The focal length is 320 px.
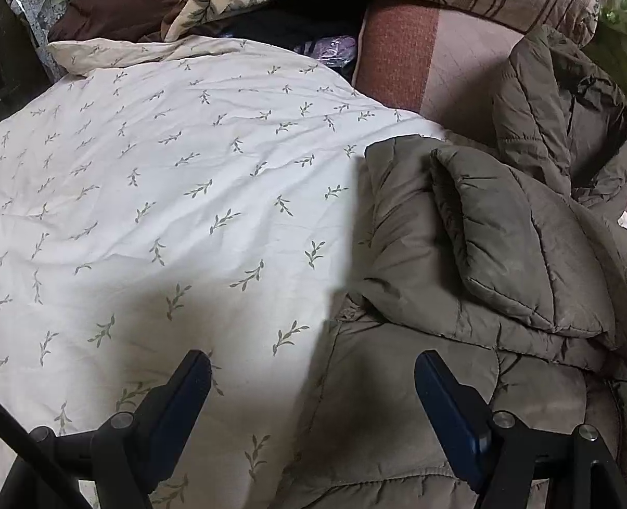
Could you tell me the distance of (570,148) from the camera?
0.334 metres

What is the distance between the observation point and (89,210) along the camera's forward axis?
0.748ft

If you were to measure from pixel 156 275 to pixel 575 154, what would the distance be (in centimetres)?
53.5

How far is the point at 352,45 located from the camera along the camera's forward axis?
1.444 feet

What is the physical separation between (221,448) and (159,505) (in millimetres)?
51

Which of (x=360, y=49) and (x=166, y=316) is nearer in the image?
(x=166, y=316)

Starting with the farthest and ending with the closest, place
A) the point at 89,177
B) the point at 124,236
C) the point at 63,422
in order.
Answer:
the point at 89,177
the point at 124,236
the point at 63,422

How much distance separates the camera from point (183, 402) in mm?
83

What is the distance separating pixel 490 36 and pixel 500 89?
6.47 inches

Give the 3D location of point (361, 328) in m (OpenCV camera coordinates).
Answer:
(0.027, 0.041, 0.173)

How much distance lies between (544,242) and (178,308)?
23.5 centimetres

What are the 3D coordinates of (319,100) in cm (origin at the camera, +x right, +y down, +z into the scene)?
(0.7, -19.3, 36.9)

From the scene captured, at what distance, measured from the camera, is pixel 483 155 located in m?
0.192

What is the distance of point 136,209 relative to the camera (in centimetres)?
23.4

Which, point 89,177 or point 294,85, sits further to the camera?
point 294,85

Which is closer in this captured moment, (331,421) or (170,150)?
(331,421)

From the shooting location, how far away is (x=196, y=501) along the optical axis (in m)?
0.121

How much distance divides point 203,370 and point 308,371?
0.292ft

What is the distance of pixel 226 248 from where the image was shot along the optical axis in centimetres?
21.9

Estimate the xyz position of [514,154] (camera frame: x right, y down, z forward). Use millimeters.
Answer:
(219, -112, 290)

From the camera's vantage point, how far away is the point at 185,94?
1.114ft

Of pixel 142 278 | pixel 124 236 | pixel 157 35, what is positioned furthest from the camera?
pixel 157 35

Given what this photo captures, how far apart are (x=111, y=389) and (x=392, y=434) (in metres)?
0.156
